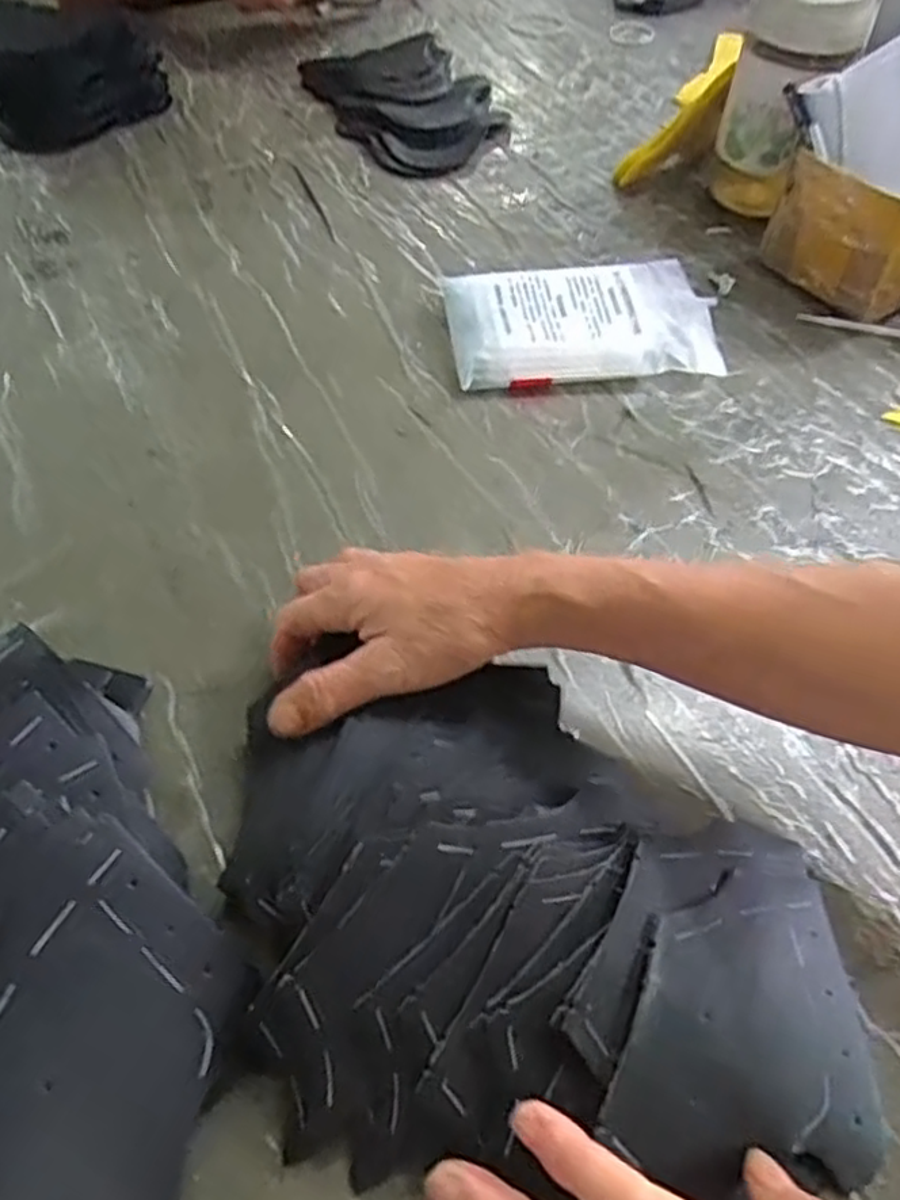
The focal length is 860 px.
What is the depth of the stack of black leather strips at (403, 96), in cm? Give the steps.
Opposite edges: (299, 66), (508, 132)
Actual size ~ 19.3 cm
Size in pixels = sqrt((508 - 299)**2 + (132 - 66)**2) = 219 px
Depth = focal length * actual size / size in pixels = 860 * 19.3 / 219 = 75.8 cm
